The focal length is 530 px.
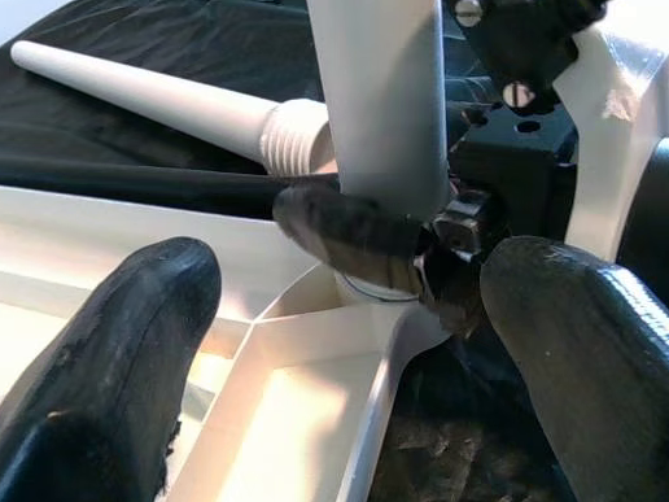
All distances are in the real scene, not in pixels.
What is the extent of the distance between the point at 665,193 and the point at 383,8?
2.88 inches

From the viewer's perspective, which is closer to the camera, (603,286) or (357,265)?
(603,286)

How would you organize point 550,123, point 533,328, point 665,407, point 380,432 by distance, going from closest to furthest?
point 665,407 → point 533,328 → point 550,123 → point 380,432

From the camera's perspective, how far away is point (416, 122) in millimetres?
141

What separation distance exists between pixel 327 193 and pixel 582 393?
96 millimetres

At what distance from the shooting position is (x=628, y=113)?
9.8 centimetres

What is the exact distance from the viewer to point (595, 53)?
0.313 feet

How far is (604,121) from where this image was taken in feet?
0.330

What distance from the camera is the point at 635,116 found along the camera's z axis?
98 millimetres

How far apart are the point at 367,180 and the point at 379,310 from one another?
45 mm

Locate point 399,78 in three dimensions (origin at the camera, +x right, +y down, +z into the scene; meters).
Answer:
(0.016, -0.044, 0.132)

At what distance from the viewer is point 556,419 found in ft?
0.261

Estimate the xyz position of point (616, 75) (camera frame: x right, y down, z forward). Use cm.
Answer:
(5.1, -3.2, 9.6)

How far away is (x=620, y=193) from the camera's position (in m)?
0.105

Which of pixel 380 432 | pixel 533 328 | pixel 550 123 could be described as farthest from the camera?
pixel 380 432

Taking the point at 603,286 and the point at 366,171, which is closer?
the point at 603,286

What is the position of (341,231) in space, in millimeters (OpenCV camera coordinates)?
(2, -6, 145)

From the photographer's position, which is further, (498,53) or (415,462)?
(415,462)

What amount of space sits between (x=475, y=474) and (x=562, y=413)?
0.086m

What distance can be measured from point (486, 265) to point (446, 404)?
8.4cm

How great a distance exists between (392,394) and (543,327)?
0.311 ft

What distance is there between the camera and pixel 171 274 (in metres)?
0.080

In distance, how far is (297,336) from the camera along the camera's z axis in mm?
180
